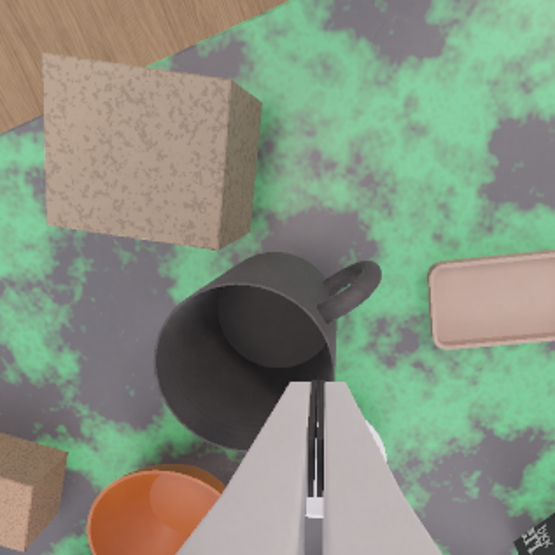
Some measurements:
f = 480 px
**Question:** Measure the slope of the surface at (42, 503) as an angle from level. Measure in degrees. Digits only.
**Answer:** 90

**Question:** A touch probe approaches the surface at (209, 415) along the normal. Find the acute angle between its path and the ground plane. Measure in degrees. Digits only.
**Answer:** 1

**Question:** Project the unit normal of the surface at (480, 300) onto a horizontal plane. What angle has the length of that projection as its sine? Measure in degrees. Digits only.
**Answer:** 0

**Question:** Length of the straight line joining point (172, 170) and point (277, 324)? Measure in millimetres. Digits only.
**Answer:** 122

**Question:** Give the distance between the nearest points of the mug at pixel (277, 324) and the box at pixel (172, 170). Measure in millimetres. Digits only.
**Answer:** 12

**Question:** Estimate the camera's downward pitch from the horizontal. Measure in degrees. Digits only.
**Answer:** 75

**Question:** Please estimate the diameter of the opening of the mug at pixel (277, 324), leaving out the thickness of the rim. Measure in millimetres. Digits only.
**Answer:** 80

